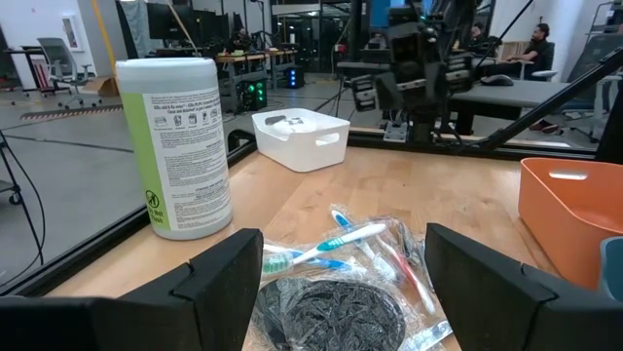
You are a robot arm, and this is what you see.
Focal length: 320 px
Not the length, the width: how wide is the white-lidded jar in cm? 10.1 centimetres
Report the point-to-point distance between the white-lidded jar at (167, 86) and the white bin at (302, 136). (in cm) 28.2 centimetres
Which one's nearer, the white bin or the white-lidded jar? The white-lidded jar
